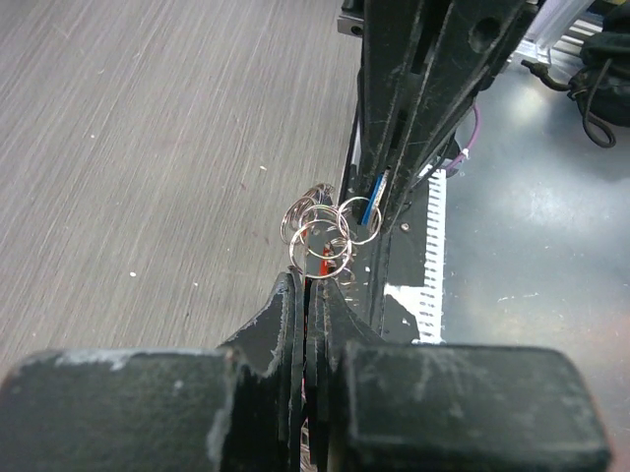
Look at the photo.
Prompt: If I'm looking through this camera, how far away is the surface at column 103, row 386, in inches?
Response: ~1.2 in

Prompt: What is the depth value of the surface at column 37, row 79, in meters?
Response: ~0.446 m

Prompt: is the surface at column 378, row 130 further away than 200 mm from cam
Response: no

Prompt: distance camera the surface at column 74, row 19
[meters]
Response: ~0.489 m

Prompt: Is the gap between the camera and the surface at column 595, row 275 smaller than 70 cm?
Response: yes

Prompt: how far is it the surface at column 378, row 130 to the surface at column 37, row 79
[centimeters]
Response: ~48.4 cm

